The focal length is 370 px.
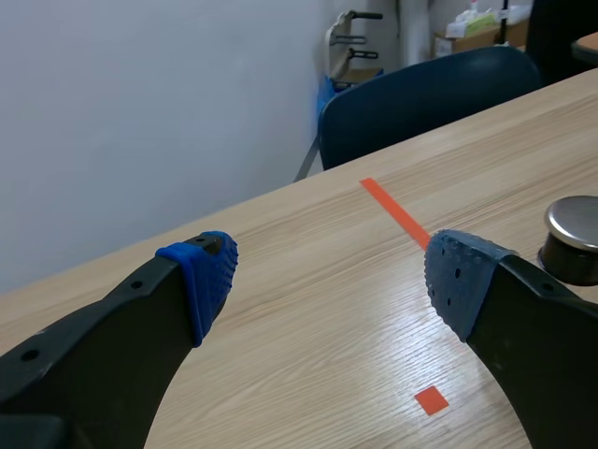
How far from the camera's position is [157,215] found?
903 mm

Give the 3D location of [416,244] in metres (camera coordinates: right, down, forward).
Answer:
(0.135, 0.015, 0.433)

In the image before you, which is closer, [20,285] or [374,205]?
[374,205]

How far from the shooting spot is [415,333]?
34.9cm

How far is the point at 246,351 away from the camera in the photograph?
14.70 inches

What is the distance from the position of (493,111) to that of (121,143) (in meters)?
0.747

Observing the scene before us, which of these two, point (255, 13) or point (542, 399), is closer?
point (542, 399)

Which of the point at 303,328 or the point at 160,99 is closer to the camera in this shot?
the point at 303,328

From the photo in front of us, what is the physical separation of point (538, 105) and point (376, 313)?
1.618ft

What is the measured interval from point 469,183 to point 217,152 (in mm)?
788

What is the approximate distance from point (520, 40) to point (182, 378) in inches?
91.09

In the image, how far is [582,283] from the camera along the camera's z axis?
8.93 inches

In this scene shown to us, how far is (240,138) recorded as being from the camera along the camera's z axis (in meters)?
1.195

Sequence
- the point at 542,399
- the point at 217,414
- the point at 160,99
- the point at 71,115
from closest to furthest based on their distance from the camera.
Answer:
the point at 542,399
the point at 217,414
the point at 71,115
the point at 160,99

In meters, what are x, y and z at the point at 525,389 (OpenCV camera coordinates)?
(0.054, 0.038, 0.088)

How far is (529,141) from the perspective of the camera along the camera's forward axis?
1.764ft

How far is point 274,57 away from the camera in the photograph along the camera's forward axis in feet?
4.564

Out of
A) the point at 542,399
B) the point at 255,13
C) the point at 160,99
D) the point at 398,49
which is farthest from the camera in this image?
the point at 398,49

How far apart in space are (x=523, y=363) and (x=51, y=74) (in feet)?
2.751

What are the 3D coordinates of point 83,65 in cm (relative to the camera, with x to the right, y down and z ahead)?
(-43.4, -33.2, 72.1)

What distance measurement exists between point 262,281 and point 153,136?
0.612m

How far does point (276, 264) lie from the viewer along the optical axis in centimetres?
45.8

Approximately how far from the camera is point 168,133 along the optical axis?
92.4 cm
